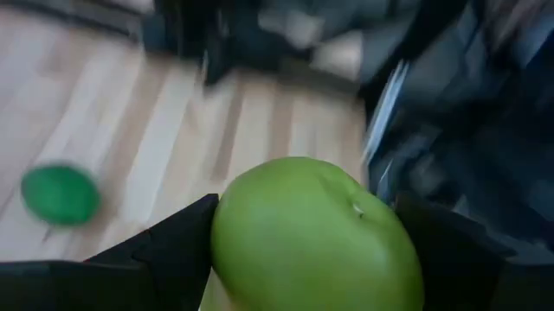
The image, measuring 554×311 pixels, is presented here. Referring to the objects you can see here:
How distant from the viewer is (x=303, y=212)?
0.255ft

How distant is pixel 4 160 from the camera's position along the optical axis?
34.6 cm

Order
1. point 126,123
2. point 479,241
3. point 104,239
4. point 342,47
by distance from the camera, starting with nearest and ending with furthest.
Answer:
point 479,241
point 104,239
point 126,123
point 342,47

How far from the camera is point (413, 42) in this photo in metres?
0.479

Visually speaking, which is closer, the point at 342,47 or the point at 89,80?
the point at 89,80

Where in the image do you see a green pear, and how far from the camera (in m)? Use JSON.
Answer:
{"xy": [316, 233], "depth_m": 0.075}

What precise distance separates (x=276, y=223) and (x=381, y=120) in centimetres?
45.5

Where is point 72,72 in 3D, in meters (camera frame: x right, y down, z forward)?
(-0.315, -0.131, 0.421)

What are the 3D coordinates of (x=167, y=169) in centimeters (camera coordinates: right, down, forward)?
(-15.9, 1.6, 39.8)

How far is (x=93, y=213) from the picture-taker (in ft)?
1.031

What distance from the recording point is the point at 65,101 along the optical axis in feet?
1.311

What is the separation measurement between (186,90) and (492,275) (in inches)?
18.50

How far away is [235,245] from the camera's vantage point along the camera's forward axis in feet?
0.259

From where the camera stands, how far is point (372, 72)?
1.795ft

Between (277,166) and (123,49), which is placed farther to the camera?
(123,49)

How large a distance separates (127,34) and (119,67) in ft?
0.226

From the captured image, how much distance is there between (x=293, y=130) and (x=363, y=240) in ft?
1.377

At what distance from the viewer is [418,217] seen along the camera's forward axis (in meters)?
0.091
